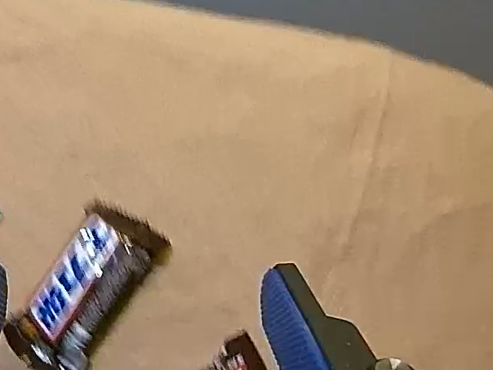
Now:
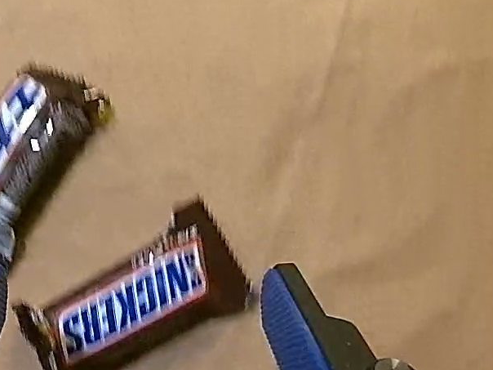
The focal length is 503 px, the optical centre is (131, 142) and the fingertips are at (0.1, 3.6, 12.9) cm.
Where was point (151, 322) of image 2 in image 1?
out of view
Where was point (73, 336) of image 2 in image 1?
out of view
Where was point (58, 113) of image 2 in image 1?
[127, 255]
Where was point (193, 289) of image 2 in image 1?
out of view
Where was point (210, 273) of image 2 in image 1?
out of view
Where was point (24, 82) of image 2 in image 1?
[96, 222]
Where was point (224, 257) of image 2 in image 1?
out of view
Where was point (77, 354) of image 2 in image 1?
out of view
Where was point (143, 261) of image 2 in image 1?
out of view
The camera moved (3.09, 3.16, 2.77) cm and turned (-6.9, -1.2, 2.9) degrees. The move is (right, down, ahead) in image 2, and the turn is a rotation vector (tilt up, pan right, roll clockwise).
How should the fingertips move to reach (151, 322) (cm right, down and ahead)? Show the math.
Same point in image 1: out of view, so can't triangulate
Estimated depth ≈ 14.8 cm
Right of the camera ≈ 0.6 cm
Down from the camera ≈ 5.5 cm
From the fingertips = (right, down, depth) - fingertips = (0.6, 5.5, 14.8) - (0.1, 3.6, 12.9) = (0.5, 1.9, 1.9) cm
Would closing now pinch that exact spot? no
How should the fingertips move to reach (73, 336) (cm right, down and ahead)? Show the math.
Same point in image 1: out of view, so can't triangulate
Estimated depth ≈ 15.0 cm
Right of the camera ≈ -1.8 cm
Down from the camera ≈ 6.2 cm
From the fingertips = (right, down, depth) - fingertips = (-1.8, 6.2, 15.0) - (0.1, 3.6, 12.9) = (-1.9, 2.6, 2.1) cm
Would closing now pinch that exact spot? no
